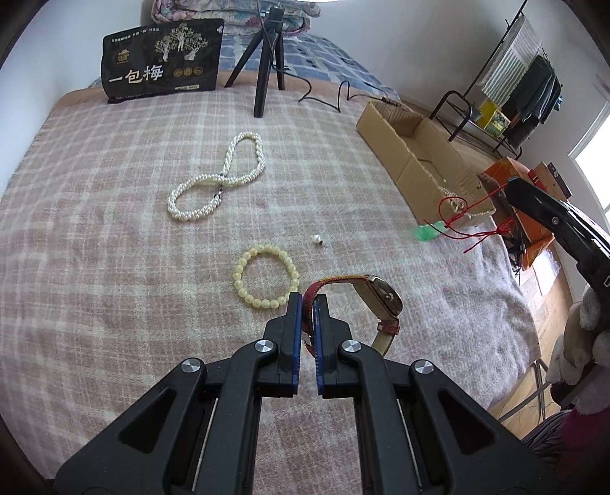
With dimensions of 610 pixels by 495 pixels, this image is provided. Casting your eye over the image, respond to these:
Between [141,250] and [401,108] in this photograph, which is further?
[401,108]

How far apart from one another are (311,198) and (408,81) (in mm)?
2005

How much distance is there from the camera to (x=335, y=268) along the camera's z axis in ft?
0.771

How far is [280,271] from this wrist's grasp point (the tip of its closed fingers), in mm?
89

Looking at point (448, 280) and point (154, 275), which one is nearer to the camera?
point (154, 275)

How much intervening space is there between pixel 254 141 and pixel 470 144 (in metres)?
2.345

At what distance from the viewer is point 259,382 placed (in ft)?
0.214

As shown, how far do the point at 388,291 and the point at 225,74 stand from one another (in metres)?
0.536

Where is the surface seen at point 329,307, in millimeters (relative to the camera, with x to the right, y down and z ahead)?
(22, 63, 212)

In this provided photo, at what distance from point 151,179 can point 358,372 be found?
0.275 m

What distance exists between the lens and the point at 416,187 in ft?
0.973

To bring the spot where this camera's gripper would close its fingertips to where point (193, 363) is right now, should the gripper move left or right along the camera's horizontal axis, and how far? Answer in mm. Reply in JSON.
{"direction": "left", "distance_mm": 39}

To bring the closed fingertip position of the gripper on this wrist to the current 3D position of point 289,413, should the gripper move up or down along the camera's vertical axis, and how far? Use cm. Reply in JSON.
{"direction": "down", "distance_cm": 10.6}

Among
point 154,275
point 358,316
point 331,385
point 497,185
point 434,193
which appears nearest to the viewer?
point 331,385

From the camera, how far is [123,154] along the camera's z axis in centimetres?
22.5

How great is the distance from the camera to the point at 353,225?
0.886ft

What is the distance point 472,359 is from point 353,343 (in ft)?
0.905

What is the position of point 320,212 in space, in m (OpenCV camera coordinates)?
(0.017, -0.032, 0.267)

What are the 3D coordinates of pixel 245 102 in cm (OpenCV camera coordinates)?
(-10.7, -24.4, 35.5)

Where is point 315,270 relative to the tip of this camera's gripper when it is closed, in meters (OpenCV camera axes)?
(0.010, -0.005, 0.097)

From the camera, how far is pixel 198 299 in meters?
0.180

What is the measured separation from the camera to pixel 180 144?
26.0 centimetres

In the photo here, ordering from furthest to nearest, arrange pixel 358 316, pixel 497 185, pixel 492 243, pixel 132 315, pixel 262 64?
pixel 497 185 > pixel 492 243 > pixel 262 64 > pixel 358 316 > pixel 132 315

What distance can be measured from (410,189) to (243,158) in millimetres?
233

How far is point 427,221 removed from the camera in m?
0.292

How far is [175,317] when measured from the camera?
16.6cm

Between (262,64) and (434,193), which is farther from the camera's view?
(262,64)
